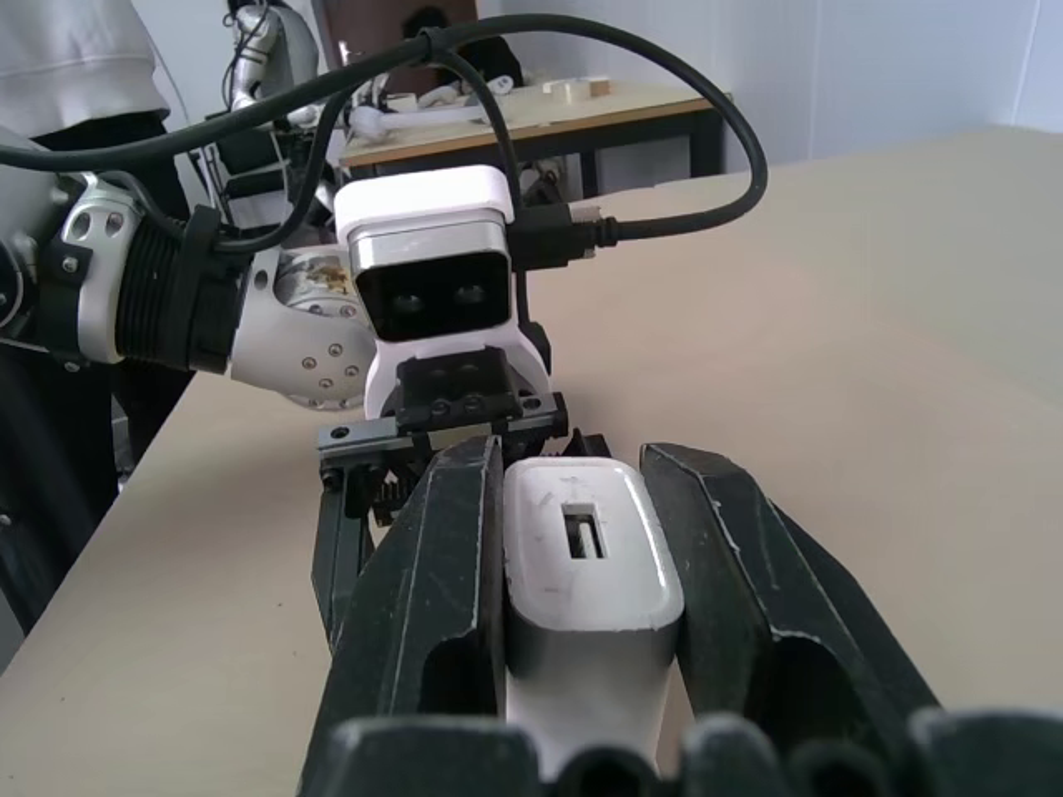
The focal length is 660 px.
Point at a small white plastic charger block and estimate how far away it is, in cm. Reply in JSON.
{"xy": [422, 195], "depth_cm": 17.5}
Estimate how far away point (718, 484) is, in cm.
7.8
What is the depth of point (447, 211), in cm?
17.4
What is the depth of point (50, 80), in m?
0.832
